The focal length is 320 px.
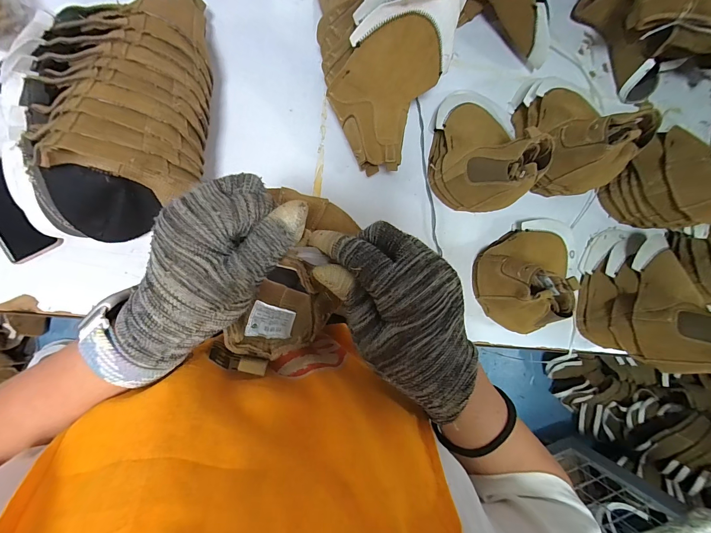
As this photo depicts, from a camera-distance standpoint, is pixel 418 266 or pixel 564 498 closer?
pixel 418 266

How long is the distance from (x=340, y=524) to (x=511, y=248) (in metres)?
0.58

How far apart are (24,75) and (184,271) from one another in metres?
0.48

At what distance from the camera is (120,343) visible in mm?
199

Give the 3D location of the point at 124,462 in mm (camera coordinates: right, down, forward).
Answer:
(-118, 100, 165)

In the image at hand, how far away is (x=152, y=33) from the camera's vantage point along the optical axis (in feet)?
1.44

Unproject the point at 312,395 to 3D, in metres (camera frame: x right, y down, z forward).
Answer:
(-0.031, 0.092, 0.229)

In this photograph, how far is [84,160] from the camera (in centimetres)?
44.2

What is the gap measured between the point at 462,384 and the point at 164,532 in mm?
178

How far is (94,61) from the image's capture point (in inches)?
16.03

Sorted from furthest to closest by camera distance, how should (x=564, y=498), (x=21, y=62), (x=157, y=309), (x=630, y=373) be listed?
(x=630, y=373)
(x=21, y=62)
(x=564, y=498)
(x=157, y=309)

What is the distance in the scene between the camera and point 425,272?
0.671 feet

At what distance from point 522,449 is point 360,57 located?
0.52 meters

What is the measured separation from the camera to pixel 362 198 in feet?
2.10

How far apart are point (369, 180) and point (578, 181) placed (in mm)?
381

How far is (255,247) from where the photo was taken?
18.8cm

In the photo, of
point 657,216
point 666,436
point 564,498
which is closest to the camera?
point 564,498

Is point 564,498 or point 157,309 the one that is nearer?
point 157,309

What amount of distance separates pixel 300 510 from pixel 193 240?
15.2 cm

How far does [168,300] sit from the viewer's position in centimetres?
18.5

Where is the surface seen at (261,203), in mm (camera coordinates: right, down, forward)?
(-57, -38, 196)

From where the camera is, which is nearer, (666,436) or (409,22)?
(409,22)

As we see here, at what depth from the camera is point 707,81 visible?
810 mm
